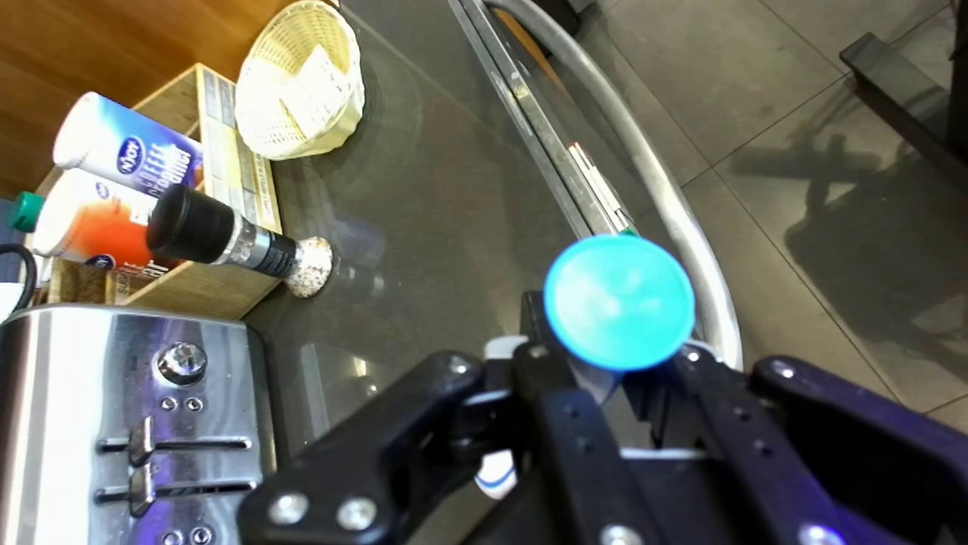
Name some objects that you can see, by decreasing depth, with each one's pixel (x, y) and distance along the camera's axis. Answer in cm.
wooden box: [197, 104]; 68.8 cm
wicker basket: [271, 82]; 65.1 cm
blue and white canister: [99, 135]; 50.6 cm
orange and white canister: [89, 219]; 45.6 cm
pepper grinder: [184, 222]; 42.0 cm
silver toaster: [118, 425]; 39.1 cm
curved metal rail: [718, 322]; 38.9 cm

